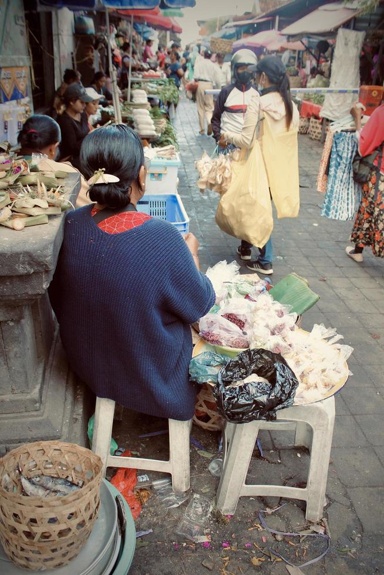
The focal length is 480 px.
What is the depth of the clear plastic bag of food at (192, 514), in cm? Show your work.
Edges: (203, 496), (187, 538)
Actual span ≈ 23.1 cm
Span in pixels = √((203 − 187)² + (538 − 496)²) = 45 px
Distance from the camera = focal length × actual span / span in pixels = 480 × 23.1 / 45 = 246.4 cm
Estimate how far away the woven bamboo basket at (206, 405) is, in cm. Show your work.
Edges: (201, 385), (219, 431)
Actual span ≈ 29.8 cm
Span in pixels = √((219 − 201)² + (431 − 385)²) = 49 px
Distance from the camera = focal length × actual span / span in pixels = 480 × 29.8 / 49 = 291.9 cm
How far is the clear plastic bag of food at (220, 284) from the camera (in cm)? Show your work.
Edges: (218, 262), (218, 303)
Actual span ≈ 28.0 cm
Span in pixels = 303 − 262 = 41 px
Distance from the camera = focal length × actual span / span in pixels = 480 × 28.0 / 41 = 327.8 cm
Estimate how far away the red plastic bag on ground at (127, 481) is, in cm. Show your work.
Edges: (124, 451), (134, 520)
Actual span ≈ 37.1 cm
Span in pixels = √((134 − 124)² + (520 − 451)²) = 70 px
Distance from the camera = focal length × actual span / span in pixels = 480 × 37.1 / 70 = 254.4 cm
